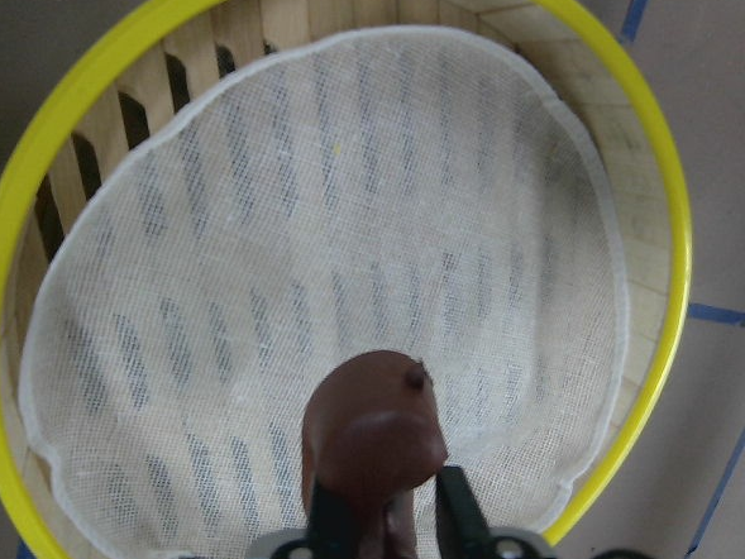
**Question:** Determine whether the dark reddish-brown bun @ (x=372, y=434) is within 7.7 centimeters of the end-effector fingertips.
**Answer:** yep

